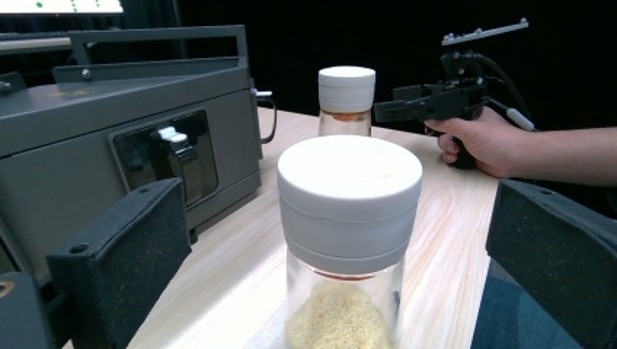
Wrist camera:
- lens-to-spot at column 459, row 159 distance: 43.1 cm
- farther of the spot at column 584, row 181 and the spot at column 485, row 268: the spot at column 584, row 181
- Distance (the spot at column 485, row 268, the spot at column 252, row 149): 25.6 cm
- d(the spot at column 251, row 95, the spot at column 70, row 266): 29.5 cm
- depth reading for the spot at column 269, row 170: 46.5 cm
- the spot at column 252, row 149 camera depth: 35.9 cm
